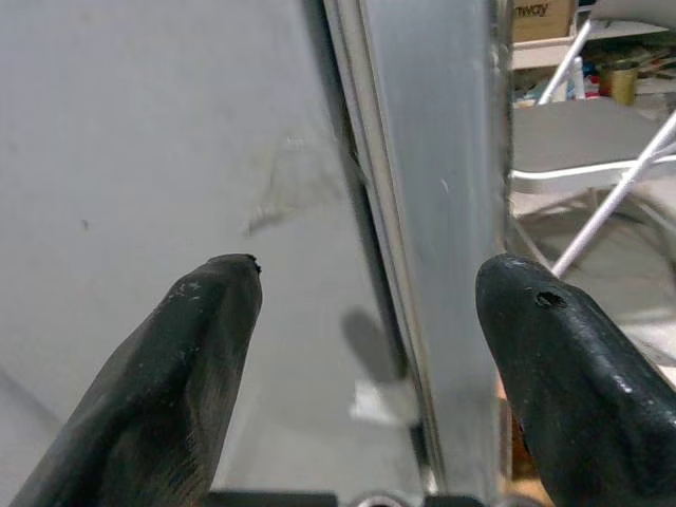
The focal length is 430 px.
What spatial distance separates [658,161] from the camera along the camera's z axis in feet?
2.560

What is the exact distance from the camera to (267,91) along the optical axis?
126 mm

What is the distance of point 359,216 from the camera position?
0.142 m

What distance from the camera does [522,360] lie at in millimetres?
78

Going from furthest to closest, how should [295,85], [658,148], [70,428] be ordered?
[658,148]
[295,85]
[70,428]

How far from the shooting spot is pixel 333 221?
0.145 m

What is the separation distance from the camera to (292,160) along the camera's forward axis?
0.449 feet

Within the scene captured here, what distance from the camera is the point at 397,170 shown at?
130mm

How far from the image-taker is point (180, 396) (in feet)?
0.198

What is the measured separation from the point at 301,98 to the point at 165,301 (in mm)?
73

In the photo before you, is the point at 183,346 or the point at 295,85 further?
the point at 295,85

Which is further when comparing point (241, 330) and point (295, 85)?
point (295, 85)

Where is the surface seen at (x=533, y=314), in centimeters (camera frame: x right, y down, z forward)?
(3.4, 1.1, 7.6)

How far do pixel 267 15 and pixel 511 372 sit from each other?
0.104 metres

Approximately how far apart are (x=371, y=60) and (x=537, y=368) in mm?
85

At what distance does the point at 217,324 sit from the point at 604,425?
0.059 meters

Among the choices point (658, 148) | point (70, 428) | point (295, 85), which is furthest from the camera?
point (658, 148)

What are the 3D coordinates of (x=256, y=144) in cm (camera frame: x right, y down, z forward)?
(-2.7, -3.4, 13.7)

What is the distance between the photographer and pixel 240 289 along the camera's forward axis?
3.50 inches

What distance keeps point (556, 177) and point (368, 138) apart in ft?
2.545

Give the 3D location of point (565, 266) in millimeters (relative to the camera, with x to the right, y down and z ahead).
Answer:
(445, 29, 853)

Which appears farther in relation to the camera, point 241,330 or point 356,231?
point 356,231

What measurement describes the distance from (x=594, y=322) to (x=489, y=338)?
31mm
